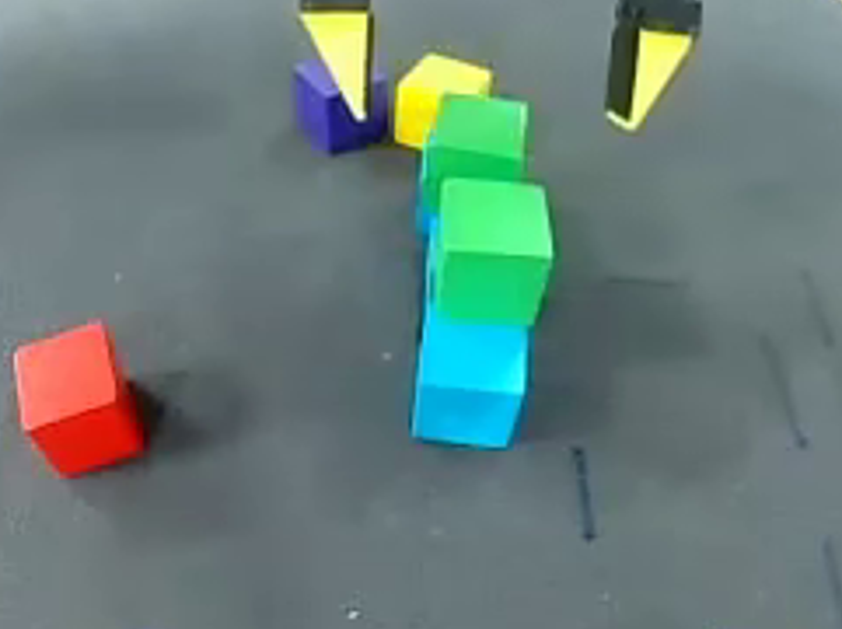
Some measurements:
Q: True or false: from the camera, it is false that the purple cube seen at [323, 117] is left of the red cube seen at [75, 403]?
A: true
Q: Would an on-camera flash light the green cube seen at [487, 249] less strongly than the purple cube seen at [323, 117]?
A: no
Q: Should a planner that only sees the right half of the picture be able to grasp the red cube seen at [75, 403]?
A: no
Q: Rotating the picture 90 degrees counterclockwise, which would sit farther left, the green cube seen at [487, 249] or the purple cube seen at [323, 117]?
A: the purple cube
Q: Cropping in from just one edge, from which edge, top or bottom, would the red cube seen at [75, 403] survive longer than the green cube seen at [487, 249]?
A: top
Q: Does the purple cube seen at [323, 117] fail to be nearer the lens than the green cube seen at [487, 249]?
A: yes
